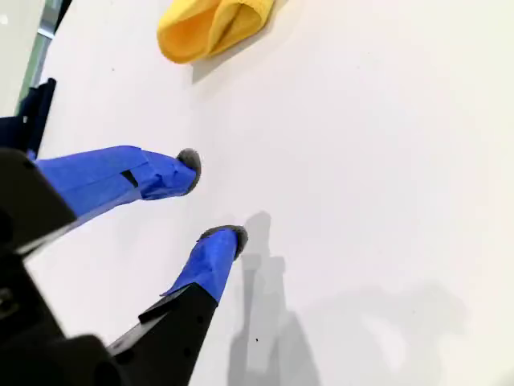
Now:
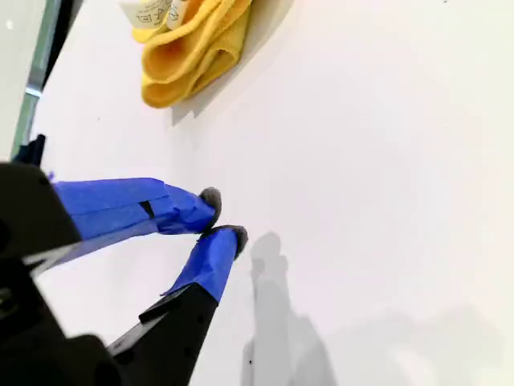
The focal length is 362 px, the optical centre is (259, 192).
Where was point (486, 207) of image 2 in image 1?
out of view
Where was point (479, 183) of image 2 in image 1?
out of view
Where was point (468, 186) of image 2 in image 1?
out of view
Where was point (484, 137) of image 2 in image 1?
out of view
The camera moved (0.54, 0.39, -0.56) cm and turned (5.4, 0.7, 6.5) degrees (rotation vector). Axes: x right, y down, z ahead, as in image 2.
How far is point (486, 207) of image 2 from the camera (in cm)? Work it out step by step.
Match in image 1: out of view, so can't triangulate
Estimated depth ≈ 11.8 cm
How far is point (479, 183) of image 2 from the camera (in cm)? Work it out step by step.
Match in image 1: out of view, so can't triangulate
Estimated depth ≈ 12.0 cm
